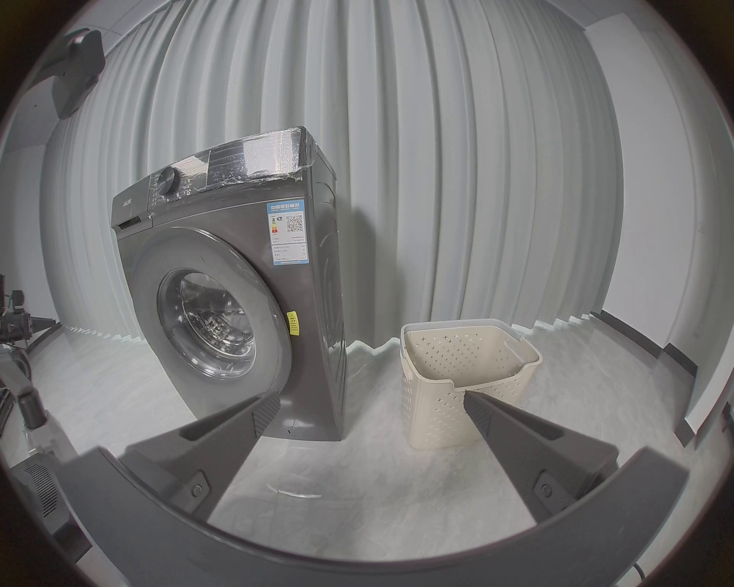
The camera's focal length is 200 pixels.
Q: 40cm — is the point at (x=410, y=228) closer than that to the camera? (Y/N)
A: N
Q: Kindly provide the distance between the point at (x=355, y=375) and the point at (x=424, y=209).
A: 81.8cm
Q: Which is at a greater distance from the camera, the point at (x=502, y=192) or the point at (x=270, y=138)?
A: The point at (x=502, y=192)
